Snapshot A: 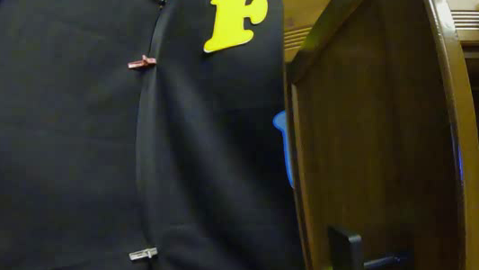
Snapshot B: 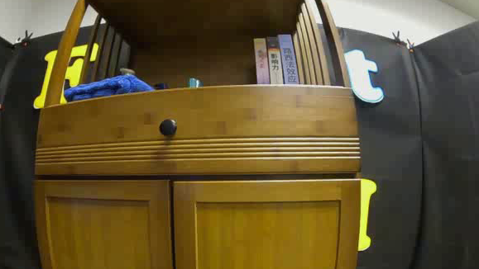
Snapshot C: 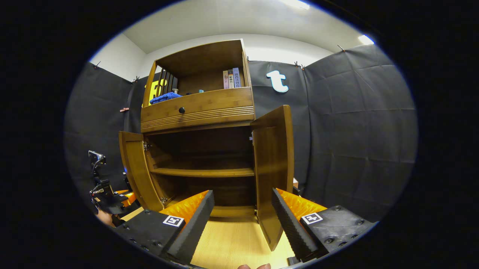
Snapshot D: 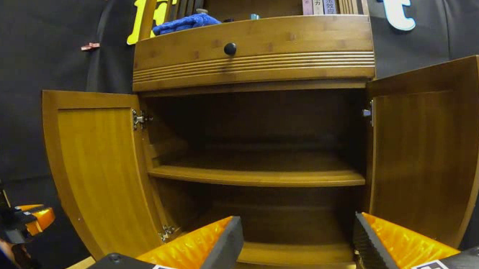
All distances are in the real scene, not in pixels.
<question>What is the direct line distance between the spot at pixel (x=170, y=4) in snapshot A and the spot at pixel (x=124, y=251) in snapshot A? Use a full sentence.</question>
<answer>The distance of the spot at pixel (x=170, y=4) in snapshot A from the spot at pixel (x=124, y=251) in snapshot A is about 92.7 cm.</answer>
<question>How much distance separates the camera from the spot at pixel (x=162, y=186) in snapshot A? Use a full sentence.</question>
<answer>From the look of it, the spot at pixel (x=162, y=186) in snapshot A is 82.6 cm from the camera.</answer>
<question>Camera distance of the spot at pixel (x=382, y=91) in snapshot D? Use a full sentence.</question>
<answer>Looking through the camera, the spot at pixel (x=382, y=91) in snapshot D is about 31.8 cm away.</answer>
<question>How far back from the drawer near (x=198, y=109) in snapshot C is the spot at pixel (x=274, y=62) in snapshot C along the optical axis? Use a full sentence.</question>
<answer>The difference in camera distance, the spot at pixel (x=274, y=62) in snapshot C minus the drawer near (x=198, y=109) in snapshot C, is 56.7 cm.</answer>
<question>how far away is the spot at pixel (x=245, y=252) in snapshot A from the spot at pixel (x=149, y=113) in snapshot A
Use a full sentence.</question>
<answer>The real-world distance between the spot at pixel (x=149, y=113) in snapshot A and the spot at pixel (x=245, y=252) in snapshot A is approximately 54.2 cm.</answer>
